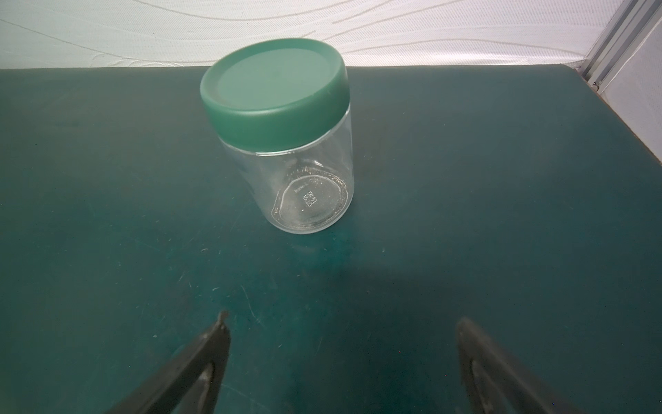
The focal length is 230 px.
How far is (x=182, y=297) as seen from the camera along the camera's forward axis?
17.4 centimetres

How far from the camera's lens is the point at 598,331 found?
0.471 feet

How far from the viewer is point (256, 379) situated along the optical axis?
0.464ft

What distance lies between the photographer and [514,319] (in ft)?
0.494

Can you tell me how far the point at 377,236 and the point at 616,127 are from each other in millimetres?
287

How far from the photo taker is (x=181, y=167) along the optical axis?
0.840 ft

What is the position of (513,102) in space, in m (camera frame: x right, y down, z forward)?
(0.208, -0.110, 0.284)

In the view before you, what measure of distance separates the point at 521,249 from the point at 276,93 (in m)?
0.198

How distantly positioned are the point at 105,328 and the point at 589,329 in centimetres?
32.2

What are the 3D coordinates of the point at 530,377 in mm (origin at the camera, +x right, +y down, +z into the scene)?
(49, 44, 61)

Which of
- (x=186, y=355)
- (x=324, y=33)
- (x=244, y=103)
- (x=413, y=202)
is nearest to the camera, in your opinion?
(x=186, y=355)

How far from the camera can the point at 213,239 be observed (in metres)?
0.201

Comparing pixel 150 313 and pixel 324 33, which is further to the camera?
pixel 324 33

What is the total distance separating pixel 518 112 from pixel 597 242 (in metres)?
0.160

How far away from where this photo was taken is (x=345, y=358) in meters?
0.145

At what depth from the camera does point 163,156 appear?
0.881 ft

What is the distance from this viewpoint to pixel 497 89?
0.304 m

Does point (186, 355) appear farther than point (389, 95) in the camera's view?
No

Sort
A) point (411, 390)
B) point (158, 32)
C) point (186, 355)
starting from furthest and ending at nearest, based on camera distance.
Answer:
point (158, 32)
point (411, 390)
point (186, 355)

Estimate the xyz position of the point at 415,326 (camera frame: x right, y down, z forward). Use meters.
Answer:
(0.047, 0.078, 0.152)

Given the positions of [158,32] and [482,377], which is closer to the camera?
[482,377]

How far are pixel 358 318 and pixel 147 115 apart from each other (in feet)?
1.230

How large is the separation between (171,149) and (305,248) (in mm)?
215
